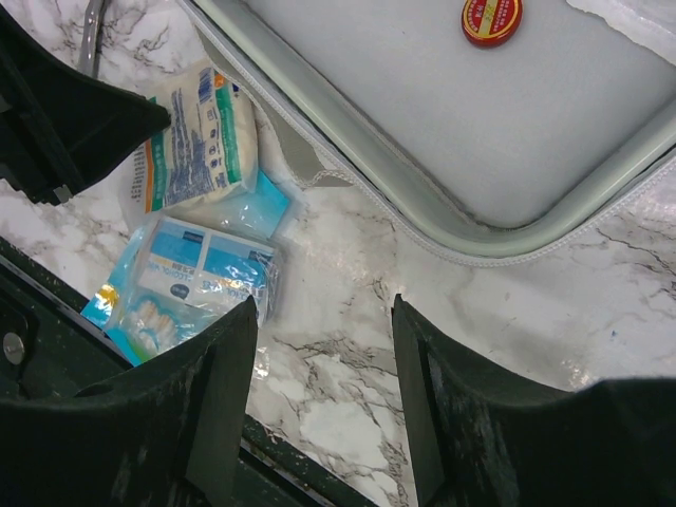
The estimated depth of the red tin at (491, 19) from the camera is 18.2 centimetres.
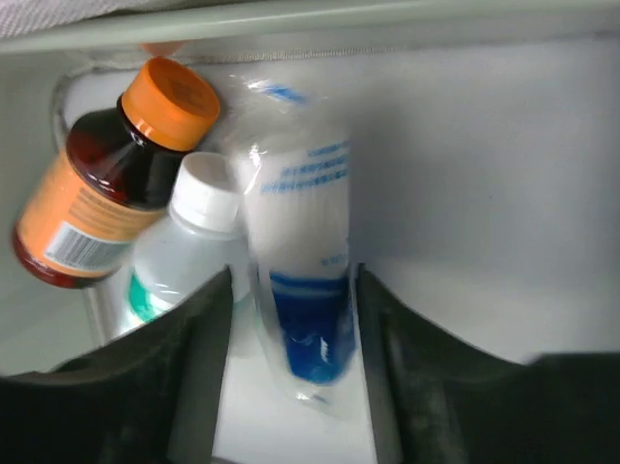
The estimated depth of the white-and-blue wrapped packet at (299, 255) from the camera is 12.1 centimetres.
